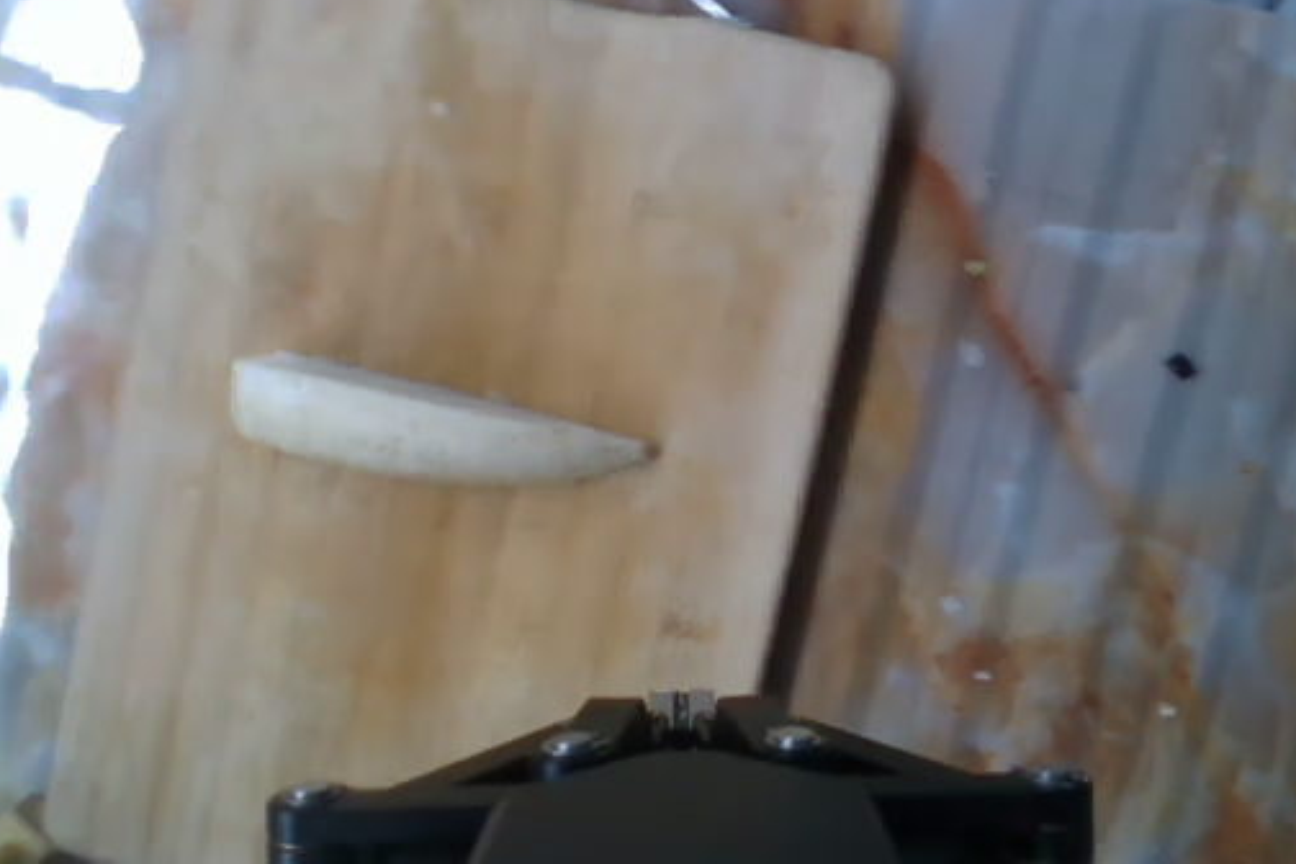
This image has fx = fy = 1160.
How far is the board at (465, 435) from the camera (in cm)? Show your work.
Actual span: about 23.7 cm
Opposite edges: (126, 381), (801, 489)
Apparent span = sqrt((801 - 126)^2 + (489 - 381)^2) = 684 px
Depth = focal length * actual span / apparent span = 1160 * 23.7 / 684 = 40.2 cm
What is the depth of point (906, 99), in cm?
40.9
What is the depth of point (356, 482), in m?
0.40
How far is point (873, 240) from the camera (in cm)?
41.2
